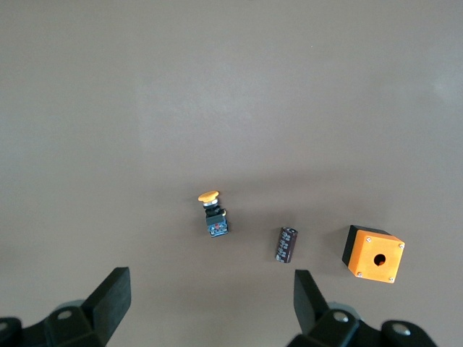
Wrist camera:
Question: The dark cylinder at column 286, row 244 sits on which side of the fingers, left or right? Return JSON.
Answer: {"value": "right"}

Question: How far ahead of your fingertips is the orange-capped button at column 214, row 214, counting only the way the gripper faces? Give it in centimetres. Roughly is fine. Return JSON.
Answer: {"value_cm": 34}

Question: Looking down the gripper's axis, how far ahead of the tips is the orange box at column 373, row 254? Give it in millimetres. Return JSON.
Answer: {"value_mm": 305}

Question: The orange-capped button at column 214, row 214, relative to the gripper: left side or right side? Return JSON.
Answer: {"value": "left"}

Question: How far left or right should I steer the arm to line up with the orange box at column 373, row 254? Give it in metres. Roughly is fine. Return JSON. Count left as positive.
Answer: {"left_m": -0.26}

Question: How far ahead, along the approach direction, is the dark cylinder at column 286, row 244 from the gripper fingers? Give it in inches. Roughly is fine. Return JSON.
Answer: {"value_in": 13}

